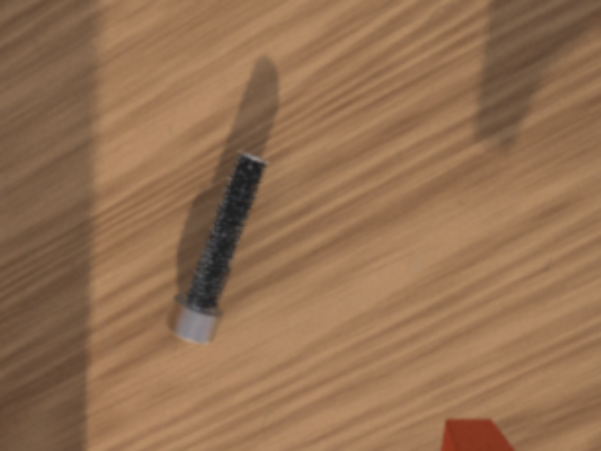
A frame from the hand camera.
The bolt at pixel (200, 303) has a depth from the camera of six inches.
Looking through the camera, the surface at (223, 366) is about seven inches away.
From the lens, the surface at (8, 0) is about six inches away.
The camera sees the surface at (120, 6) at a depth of six inches.
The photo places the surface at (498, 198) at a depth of six inches.
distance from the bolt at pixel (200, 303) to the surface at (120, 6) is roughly three inches
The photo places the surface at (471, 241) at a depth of six inches.
